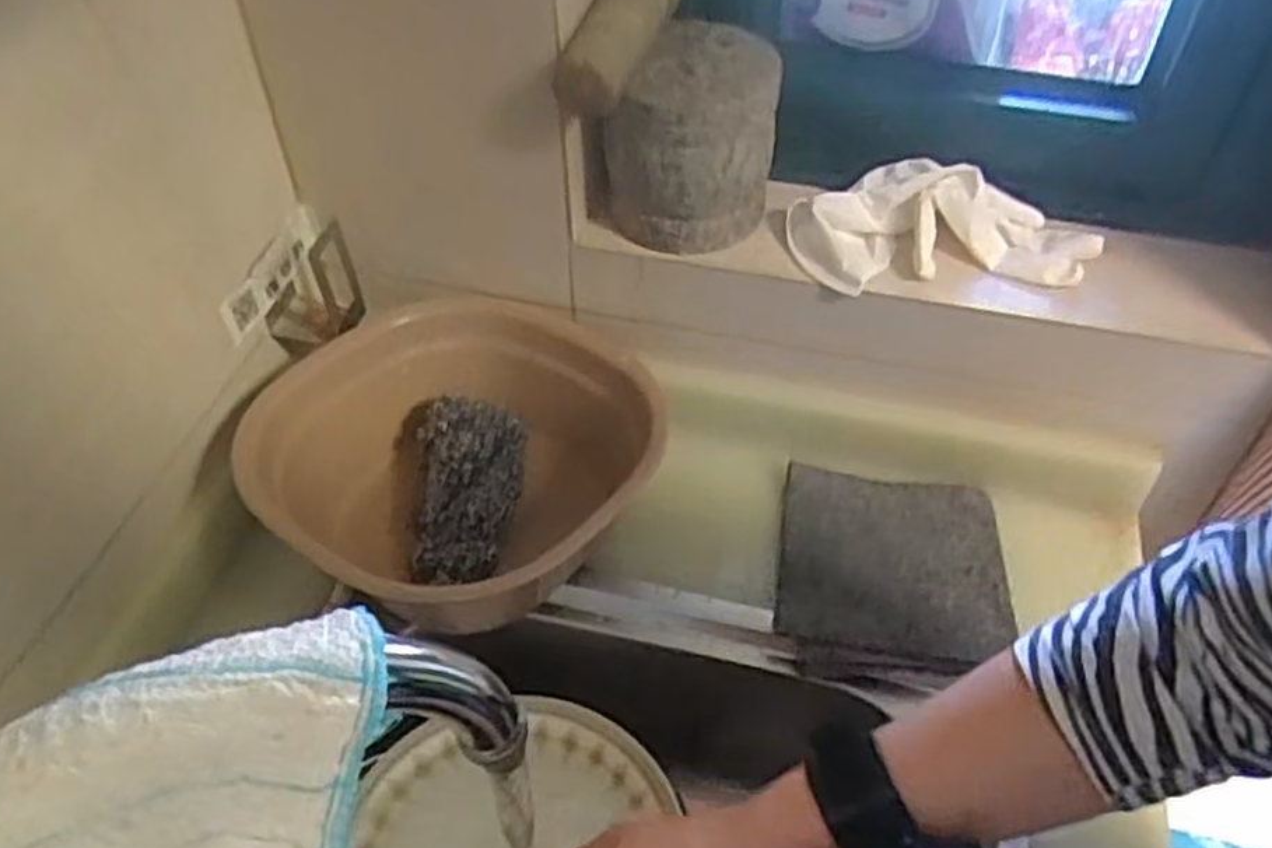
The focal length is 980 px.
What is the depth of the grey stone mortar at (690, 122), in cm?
61.7
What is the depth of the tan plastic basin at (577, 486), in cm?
62.8
